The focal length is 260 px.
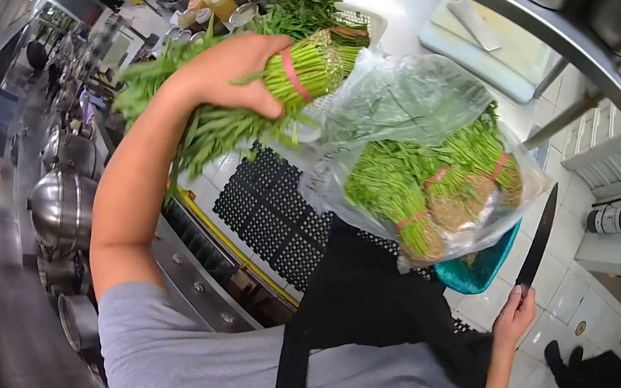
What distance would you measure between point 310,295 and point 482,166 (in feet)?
1.64

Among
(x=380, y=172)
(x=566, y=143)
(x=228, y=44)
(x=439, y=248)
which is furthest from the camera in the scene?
(x=566, y=143)

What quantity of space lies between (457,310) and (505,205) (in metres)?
1.06

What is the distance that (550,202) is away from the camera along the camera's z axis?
272mm

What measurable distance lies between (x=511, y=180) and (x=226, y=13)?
1.08m

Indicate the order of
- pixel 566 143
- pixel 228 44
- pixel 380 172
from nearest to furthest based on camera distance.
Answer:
pixel 228 44 → pixel 380 172 → pixel 566 143

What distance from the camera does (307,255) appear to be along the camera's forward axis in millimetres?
1565

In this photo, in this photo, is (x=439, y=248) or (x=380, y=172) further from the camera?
(x=380, y=172)

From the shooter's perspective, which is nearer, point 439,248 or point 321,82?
point 321,82

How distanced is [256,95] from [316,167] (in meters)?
0.27

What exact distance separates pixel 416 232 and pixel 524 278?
26.1 cm

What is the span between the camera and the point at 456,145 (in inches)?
21.22

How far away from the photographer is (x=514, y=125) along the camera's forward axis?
1.693ft

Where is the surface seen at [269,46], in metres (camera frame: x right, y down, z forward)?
(-0.050, -0.171, 0.270)

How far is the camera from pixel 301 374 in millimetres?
200

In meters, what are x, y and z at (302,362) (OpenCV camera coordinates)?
(-0.009, 0.162, 0.214)

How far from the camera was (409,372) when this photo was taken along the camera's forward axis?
0.24m

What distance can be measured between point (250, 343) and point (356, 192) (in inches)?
15.76

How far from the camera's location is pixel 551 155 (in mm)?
1124

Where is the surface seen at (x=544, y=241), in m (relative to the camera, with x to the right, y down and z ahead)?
(0.385, 0.091, 0.302)

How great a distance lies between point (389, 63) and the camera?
0.51 metres

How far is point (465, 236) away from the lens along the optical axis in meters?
0.53
